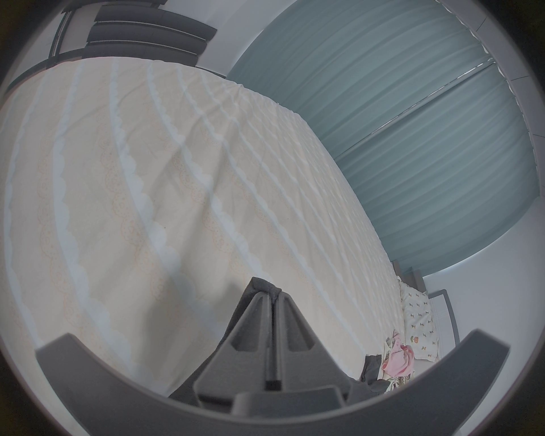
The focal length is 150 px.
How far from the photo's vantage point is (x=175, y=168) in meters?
0.148

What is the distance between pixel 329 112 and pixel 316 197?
4.018ft

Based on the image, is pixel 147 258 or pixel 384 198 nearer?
pixel 147 258

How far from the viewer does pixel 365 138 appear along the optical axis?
103.7 centimetres

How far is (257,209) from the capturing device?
0.214m

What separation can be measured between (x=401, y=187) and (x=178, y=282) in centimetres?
159.3

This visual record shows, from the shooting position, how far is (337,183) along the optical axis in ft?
2.201

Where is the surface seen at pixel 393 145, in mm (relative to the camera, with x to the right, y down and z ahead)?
(1032, -621, 950)

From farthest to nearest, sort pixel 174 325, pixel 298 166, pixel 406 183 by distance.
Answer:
pixel 406 183 → pixel 298 166 → pixel 174 325

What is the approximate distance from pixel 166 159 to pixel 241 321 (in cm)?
18.1

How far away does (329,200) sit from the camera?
18.18 inches

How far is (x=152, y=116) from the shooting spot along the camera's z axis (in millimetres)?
151

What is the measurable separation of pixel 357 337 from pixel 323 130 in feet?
4.850

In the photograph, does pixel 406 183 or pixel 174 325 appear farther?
pixel 406 183

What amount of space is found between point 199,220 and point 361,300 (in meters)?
0.433

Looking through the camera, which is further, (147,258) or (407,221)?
(407,221)

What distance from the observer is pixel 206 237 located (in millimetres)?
144

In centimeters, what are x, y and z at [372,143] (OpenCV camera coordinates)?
(86.9, -64.3, 103.7)

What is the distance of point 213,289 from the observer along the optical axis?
4.99 inches

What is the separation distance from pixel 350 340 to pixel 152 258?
0.371 m

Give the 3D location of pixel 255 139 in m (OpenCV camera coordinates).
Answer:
(-0.039, -0.182, 0.315)

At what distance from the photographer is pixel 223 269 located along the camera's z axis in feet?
0.467

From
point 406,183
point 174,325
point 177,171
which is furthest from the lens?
point 406,183
